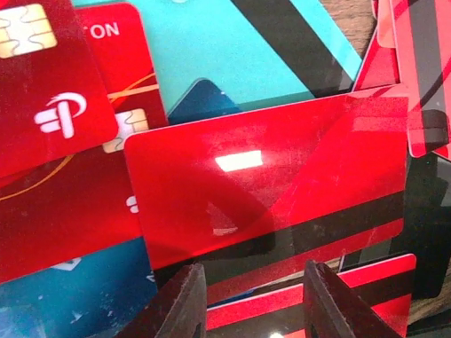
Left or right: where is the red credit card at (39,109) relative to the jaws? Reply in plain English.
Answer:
Left, that's it.
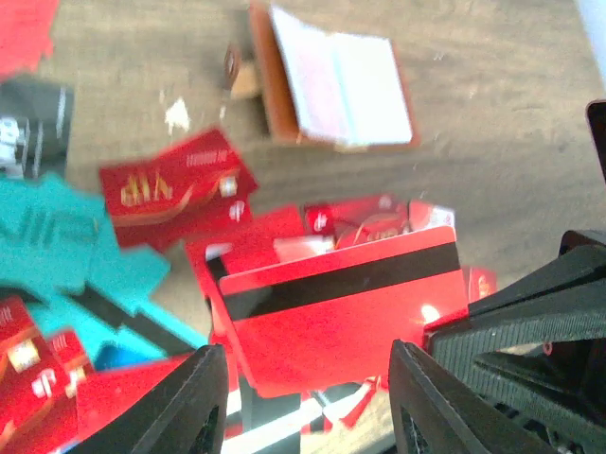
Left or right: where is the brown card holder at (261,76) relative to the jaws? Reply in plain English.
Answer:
Left, that's it.
